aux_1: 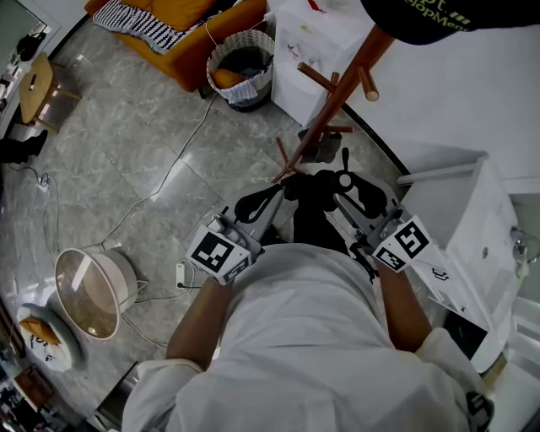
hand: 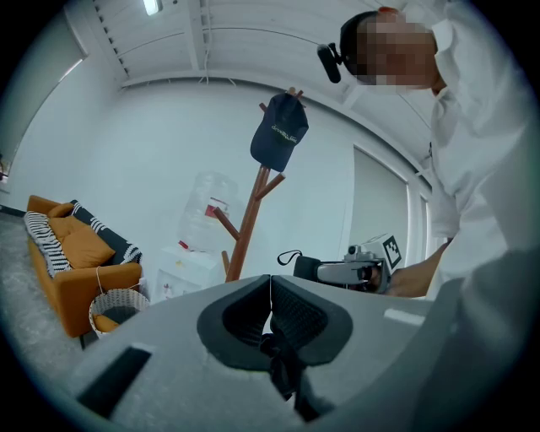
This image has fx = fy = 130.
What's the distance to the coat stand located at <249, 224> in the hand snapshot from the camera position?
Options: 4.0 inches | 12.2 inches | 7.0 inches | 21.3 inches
12.2 inches
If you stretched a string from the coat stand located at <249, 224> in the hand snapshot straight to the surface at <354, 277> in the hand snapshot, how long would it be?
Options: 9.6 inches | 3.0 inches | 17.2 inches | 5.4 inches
9.6 inches
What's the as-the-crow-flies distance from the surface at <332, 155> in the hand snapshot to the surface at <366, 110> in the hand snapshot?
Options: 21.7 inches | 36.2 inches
36.2 inches
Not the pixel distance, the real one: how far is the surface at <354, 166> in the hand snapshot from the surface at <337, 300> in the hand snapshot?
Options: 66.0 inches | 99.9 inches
66.0 inches
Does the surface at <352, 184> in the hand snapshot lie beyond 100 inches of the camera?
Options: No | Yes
No
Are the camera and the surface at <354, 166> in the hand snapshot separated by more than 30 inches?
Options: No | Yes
Yes
